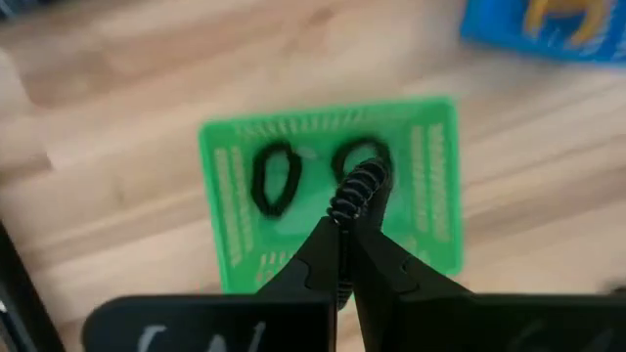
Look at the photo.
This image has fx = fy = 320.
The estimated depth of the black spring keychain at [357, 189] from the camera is 11 cm.
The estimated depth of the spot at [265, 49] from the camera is 23 cm.
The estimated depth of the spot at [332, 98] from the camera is 24 cm.
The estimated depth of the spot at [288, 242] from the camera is 25 cm.
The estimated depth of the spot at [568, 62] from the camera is 24 cm.
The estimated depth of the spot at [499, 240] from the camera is 26 cm.
